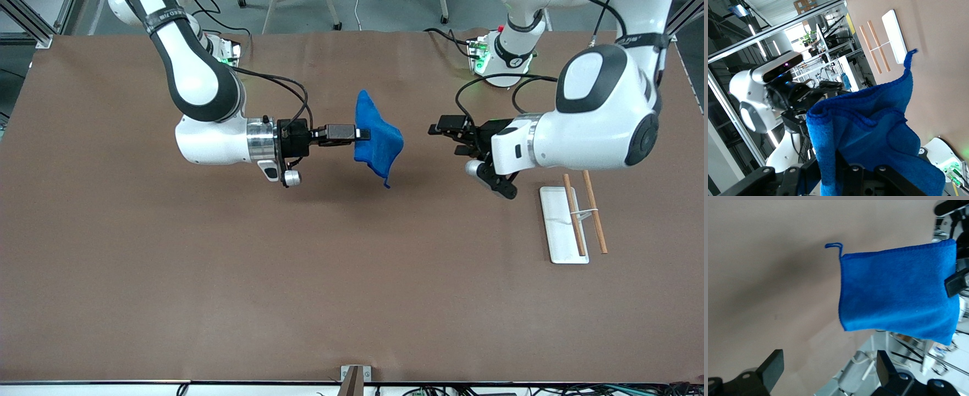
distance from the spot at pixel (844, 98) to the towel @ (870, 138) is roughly 4.4 cm
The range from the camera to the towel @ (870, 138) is 13.5 cm.
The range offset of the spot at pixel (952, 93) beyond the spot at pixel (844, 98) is 42.7 cm.
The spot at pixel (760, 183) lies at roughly 9.7 cm from the camera.
